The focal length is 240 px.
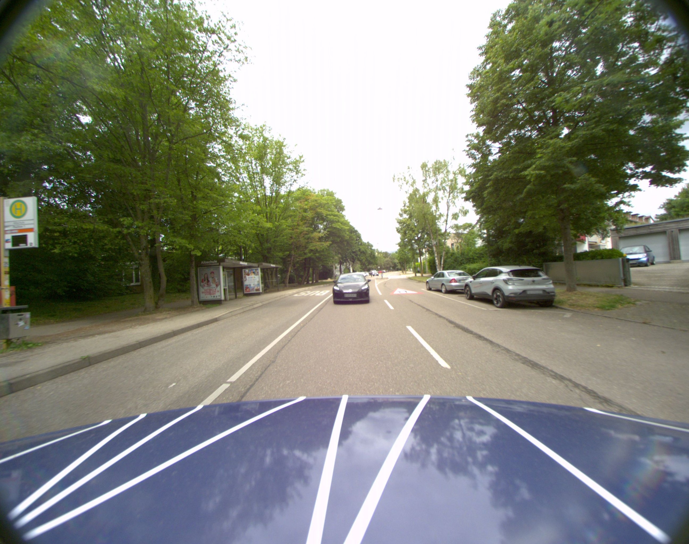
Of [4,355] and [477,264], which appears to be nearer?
[4,355]

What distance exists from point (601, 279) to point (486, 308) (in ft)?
24.9

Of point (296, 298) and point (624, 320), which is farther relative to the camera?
point (296, 298)

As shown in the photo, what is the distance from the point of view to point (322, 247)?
102 ft

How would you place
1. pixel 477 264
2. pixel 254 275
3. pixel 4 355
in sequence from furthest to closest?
pixel 477 264 > pixel 254 275 > pixel 4 355

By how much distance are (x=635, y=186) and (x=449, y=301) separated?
740cm

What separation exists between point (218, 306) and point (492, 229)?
1832 cm

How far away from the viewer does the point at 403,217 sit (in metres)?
37.7

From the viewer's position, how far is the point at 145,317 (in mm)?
9949

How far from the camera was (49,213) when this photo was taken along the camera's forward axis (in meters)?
7.67

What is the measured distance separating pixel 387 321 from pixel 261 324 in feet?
14.0

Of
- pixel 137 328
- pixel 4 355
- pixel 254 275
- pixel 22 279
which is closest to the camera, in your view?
pixel 4 355

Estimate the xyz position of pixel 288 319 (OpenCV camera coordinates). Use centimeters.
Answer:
(-212, 167, 902)

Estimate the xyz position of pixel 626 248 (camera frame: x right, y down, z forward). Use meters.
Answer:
(22.67, -2.13, 19.51)

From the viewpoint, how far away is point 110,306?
45.4ft

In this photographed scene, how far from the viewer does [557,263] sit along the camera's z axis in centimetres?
1556

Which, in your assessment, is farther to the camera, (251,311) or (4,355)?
(251,311)

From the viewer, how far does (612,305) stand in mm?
8127

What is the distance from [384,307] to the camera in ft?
36.0

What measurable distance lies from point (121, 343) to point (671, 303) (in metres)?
16.8

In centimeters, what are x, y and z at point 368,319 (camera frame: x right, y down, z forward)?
(78, 160, 855)

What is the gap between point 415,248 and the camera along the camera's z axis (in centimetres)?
4098

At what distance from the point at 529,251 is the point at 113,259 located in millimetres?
27357
